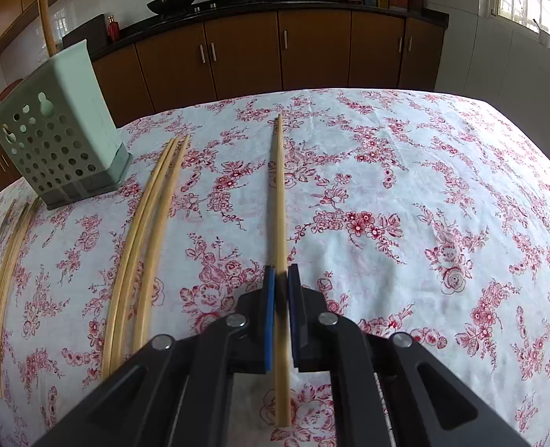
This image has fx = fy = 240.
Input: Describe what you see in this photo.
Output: A black gripper is over a table covered with a white cloth with a red floral pattern, with a thin wooden stick between its jaws. More sticks lie to the left, near a pale green container. Behind the table is what looks like a kitchen counter.
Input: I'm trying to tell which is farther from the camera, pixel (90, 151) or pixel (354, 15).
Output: Pixel (354, 15).
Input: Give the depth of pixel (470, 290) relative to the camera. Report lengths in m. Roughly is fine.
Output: 0.11 meters.
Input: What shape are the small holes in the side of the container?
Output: The small holes are round.
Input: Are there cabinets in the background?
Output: Yes, there are brown cabinets behind the table.
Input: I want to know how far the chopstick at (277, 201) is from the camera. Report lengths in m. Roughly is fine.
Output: 0.17 meters.
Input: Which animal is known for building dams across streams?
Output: The beaver
